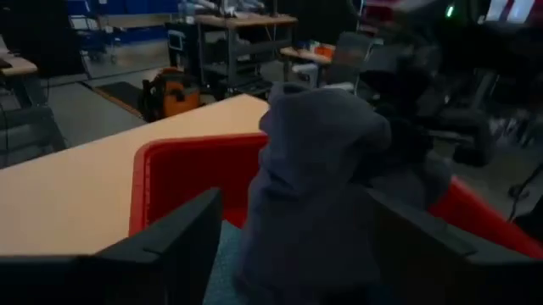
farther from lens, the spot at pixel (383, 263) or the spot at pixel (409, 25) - the spot at pixel (409, 25)
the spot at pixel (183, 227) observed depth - 72 millimeters
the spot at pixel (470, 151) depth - 253 millimeters
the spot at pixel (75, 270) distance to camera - 36 millimeters
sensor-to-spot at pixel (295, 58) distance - 3005 millimeters
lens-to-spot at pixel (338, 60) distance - 2756 millimeters
